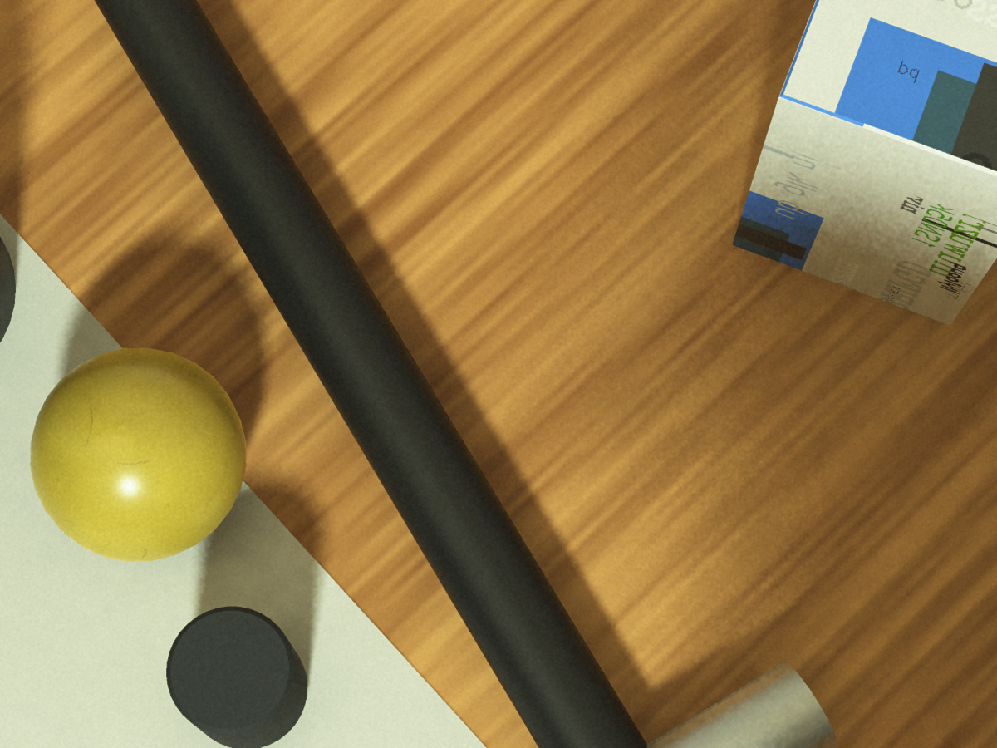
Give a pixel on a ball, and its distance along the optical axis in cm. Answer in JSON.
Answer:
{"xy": [138, 455], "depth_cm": 61.1}

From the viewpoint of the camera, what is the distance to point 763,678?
63.4 centimetres

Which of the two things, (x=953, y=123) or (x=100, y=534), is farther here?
(x=100, y=534)

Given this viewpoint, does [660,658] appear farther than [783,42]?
No

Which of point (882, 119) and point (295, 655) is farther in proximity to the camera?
point (295, 655)

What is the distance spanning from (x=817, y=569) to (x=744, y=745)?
0.203 feet

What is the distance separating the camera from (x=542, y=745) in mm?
632

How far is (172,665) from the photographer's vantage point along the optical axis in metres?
0.610

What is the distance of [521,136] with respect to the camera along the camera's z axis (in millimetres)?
691

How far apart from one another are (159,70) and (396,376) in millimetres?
111

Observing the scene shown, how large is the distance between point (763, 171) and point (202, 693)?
0.195m

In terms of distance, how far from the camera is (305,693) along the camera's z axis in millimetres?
645

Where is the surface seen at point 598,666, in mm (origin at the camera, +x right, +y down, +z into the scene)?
(27, 77, 639)

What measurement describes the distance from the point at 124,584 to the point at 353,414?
0.260 feet

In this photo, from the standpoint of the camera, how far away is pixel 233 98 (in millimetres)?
668

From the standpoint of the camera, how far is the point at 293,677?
0.610 metres

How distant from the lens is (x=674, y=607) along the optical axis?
658 mm

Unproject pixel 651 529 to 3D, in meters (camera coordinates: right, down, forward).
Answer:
(0.042, 0.043, 0.664)
